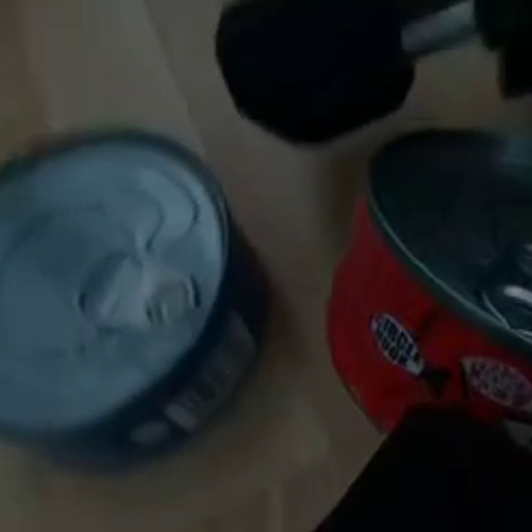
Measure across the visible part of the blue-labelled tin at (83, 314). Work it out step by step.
True size ≈ 8.2 cm
Opposite edges: (35, 447), (149, 136)
Size in pixels = √((149 - 35)² + (447 - 136)²) = 331 px
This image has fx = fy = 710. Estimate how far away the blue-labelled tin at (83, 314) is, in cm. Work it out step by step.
Distance from the camera = focal length · true size / size in pixels = 710 · 8.2 / 331 = 17.6 cm
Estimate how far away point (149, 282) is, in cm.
16.9
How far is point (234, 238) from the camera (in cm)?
17.1
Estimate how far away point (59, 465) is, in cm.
18.2
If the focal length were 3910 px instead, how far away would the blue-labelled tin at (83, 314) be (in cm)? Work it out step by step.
Distance from the camera = focal length · true size / size in pixels = 3910 · 8.2 / 331 = 96.9 cm
